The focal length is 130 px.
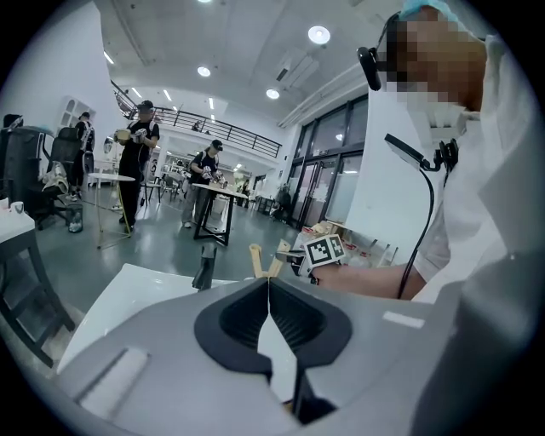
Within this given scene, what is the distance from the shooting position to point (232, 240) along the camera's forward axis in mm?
2009

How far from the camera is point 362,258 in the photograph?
4.777ft

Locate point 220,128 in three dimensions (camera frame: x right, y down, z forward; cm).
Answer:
(-225.9, -416.5, 504.7)

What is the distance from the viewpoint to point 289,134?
5.43 meters

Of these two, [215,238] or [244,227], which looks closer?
[215,238]

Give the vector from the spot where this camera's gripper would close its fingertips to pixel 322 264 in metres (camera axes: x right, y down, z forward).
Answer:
(0.116, 0.055, 0.165)

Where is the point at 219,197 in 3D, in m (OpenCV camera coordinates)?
(-1.473, -0.613, 3.651)

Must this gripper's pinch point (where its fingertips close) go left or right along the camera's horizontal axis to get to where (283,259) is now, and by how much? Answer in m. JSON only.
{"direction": "right", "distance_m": 0.037}

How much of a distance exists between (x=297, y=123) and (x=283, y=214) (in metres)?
4.15

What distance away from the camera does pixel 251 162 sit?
605.7 centimetres

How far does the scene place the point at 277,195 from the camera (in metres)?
4.84

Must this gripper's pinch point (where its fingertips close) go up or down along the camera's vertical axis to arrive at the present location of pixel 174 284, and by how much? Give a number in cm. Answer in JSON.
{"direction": "down", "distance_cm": 16.6}

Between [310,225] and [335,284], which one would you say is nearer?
[335,284]

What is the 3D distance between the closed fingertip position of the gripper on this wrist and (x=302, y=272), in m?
0.23

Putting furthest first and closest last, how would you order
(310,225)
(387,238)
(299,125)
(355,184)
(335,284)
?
1. (299,125)
2. (310,225)
3. (355,184)
4. (387,238)
5. (335,284)

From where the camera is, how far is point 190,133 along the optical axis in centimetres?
429.0

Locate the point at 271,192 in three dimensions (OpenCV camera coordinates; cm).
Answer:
(10.9, -121.2, 596.3)

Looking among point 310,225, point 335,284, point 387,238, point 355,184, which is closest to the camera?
point 335,284

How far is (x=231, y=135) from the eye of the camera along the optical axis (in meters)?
5.26

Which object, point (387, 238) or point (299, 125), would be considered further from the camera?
point (299, 125)

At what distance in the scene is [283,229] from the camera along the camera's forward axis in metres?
3.80

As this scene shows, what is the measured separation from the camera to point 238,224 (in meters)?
3.00

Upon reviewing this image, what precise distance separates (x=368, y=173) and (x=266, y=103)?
5406 mm

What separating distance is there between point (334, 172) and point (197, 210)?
3449mm

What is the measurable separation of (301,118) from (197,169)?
5.26m

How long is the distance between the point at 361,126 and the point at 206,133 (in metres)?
5.89

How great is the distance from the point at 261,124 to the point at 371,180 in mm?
5737
